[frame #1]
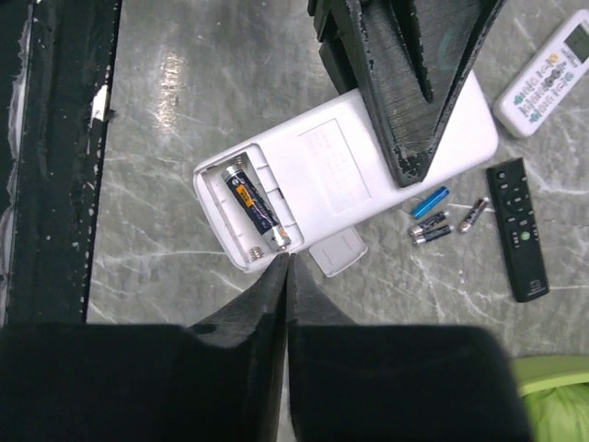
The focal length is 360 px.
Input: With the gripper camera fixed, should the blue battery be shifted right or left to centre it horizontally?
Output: left
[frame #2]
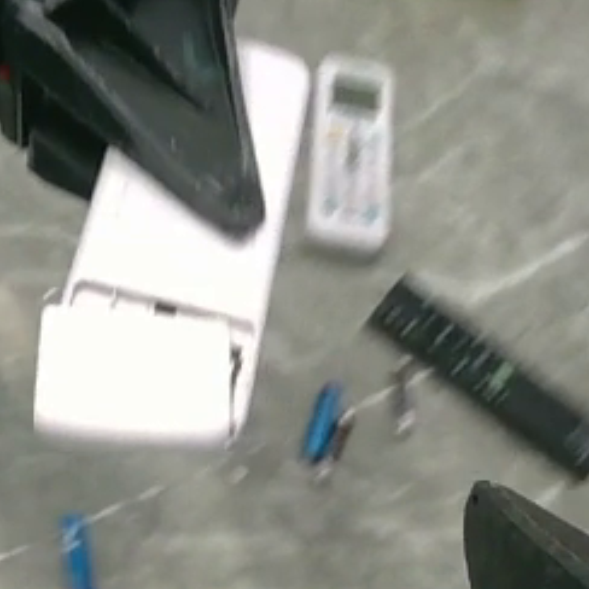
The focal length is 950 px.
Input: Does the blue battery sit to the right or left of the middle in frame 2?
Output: left
